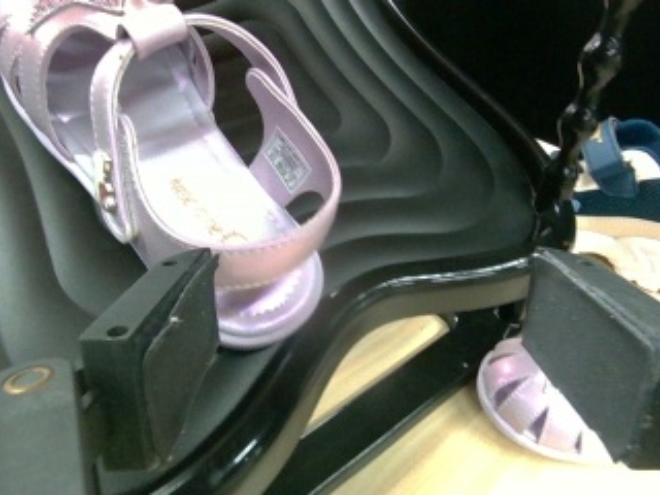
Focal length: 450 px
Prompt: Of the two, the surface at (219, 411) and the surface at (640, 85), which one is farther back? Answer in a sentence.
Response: Of the two, the surface at (219, 411) and the surface at (640, 85), the farther is the surface at (640, 85).

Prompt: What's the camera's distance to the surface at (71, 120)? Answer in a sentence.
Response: Seen from the camera, the surface at (71, 120) lies at a depth of 0.168 metres.

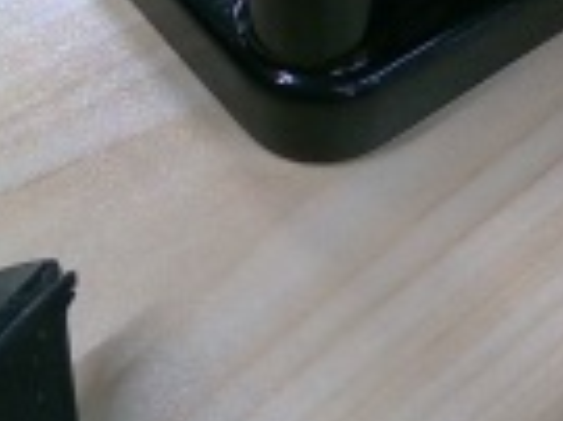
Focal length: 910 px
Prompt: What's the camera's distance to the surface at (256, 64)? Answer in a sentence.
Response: Seen from the camera, the surface at (256, 64) lies at a depth of 0.115 metres.

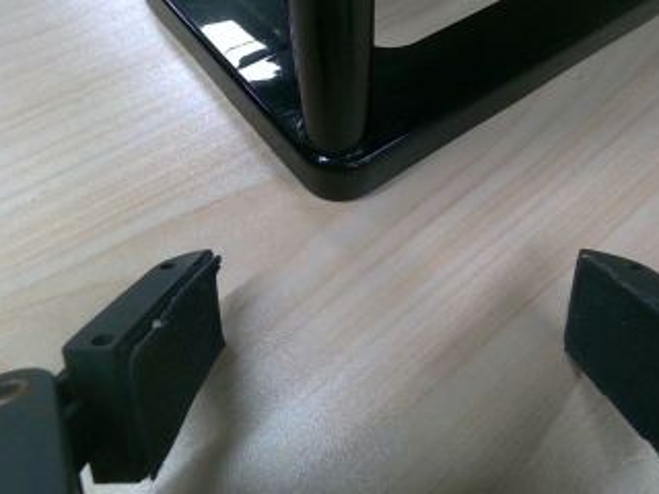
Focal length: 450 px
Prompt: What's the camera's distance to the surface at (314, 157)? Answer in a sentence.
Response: Seen from the camera, the surface at (314, 157) lies at a depth of 0.113 metres.

